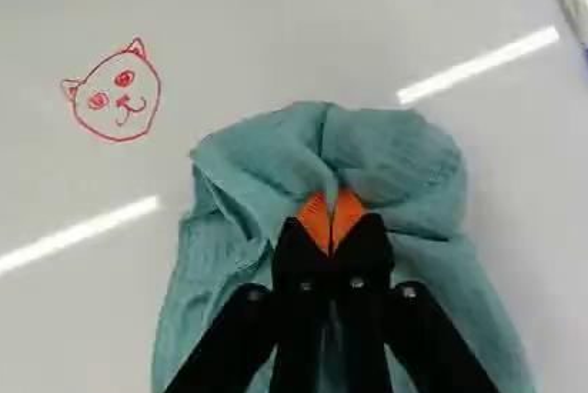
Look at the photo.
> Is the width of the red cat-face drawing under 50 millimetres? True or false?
false
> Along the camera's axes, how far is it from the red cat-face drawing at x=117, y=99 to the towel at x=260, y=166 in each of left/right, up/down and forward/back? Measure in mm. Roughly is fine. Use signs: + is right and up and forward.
(+130, -49, -77)
